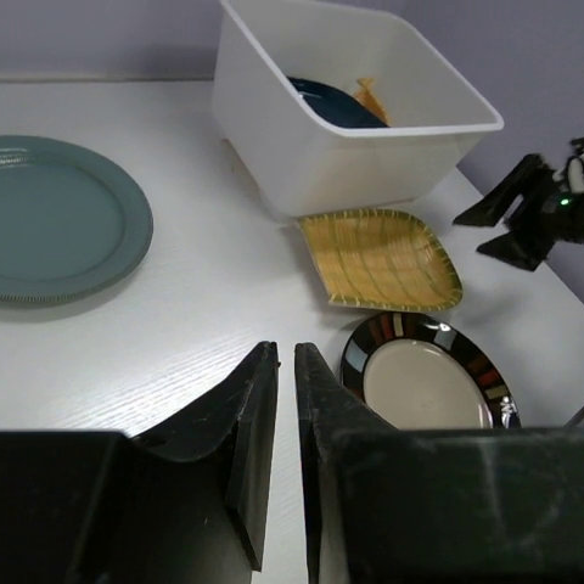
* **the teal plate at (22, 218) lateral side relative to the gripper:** Left
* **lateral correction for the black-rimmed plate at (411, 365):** Right
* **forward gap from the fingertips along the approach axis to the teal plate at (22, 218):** 27.0 cm
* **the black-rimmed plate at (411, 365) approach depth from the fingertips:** 19.9 cm
